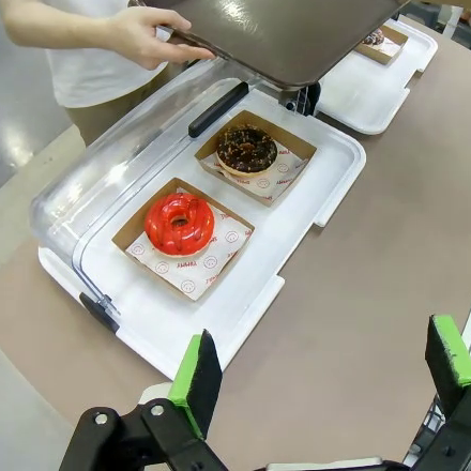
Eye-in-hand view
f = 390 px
Query: Measure the width of the chocolate donut at column 246, row 150 from the image.
Result: About 0.093 metres across.
Query: Tell me how far into the scene the red-glazed donut at column 179, row 222 sits, measured from the camera.
Result: Estimated at 0.497 metres.
Query: Let's figure out how wide the red-glazed donut at column 179, row 222 is.
Result: I'd put it at 0.091 metres.
Query: Can you tell me whether the chocolate donut at column 246, row 150 or the white tray at column 157, row 320 is closer to the camera?
Result: Going with the white tray.
